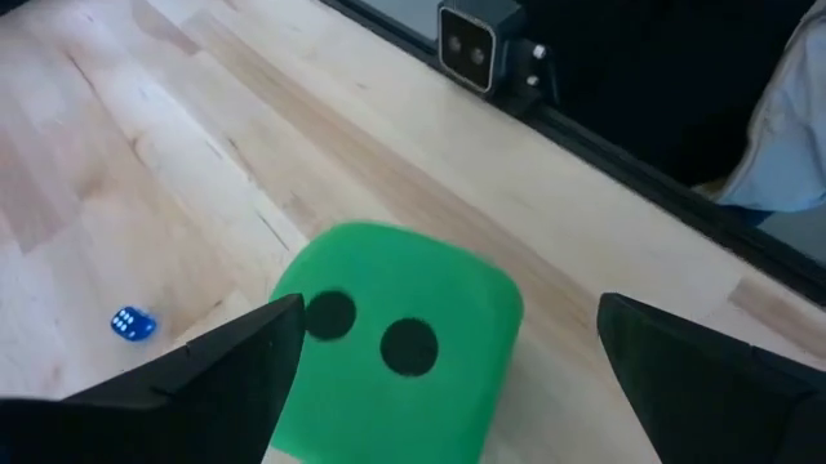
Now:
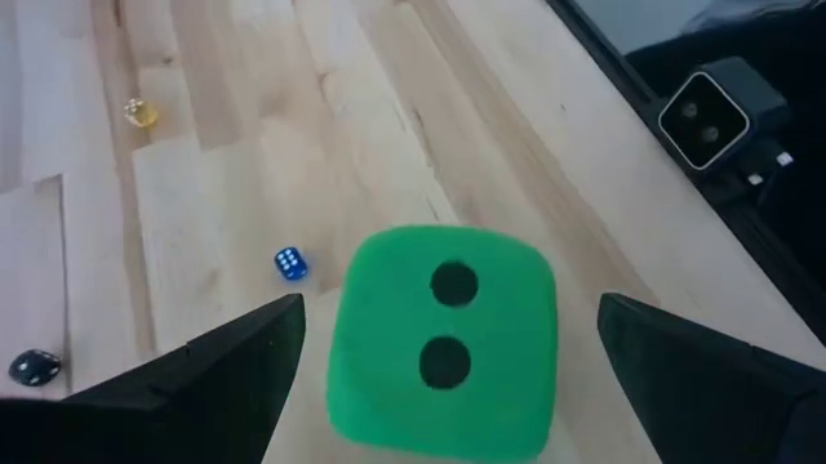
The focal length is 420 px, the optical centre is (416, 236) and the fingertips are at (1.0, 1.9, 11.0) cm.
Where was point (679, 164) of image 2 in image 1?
[476, 94]
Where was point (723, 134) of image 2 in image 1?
[485, 51]
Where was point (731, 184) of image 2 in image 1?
[523, 94]
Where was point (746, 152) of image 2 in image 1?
[511, 59]
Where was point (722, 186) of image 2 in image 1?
[516, 97]
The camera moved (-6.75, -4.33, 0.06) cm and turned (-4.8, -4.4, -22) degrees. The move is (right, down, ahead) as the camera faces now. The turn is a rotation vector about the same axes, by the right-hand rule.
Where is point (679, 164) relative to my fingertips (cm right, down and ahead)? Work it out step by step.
Same point in image 1: (476, 94)
Lens distortion: small
Corrected for the turn = (476, 94) rotated by (4.8, 4.4, 22) degrees = (569, 93)
Shift in x = 569 - 679 = -110 px
Pixels from centre = 569 - 416 = 153 px
Depth = (focal length × move right - pixels from centre × move ahead) / shift = (420 × (-6.75) - 153 × 0.06) / (-110) = (-2835 - 9.18) / (-110) = -2844.18 / (-110) = 25.9 cm
Right of the camera ≈ 16.4 cm
Down from the camera ≈ -4.5 cm
From the fingertips = (right, down, depth) - fingertips = (16.4, -4.5, 25.9) - (1.0, 1.9, 11.0) = (15.4, -6.4, 14.9) cm
Between the fingers? no
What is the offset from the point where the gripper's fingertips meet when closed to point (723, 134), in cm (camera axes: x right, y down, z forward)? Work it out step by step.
Same point in image 1: (485, 51)
Lens distortion: small
Corrected for the turn = (485, 51) rotated by (4.8, 4.4, 22) degrees = (597, 52)
Shift in x = 597 - 723 = -126 px
Pixels from centre = 597 - 416 = 181 px
Depth = (focal length × move right - pixels from centre × move ahead) / shift = (420 × (-6.75) - 181 × 0.06) / (-126) = (-2835 - 10.86) / (-126) = -2845.86 / (-126) = 22.6 cm
Right of the camera ≈ 16.8 cm
Down from the camera ≈ -5.6 cm
From the fingertips = (right, down, depth) - fingertips = (16.8, -5.6, 22.6) - (1.0, 1.9, 11.0) = (15.8, -7.5, 11.6) cm
Between the fingers? no
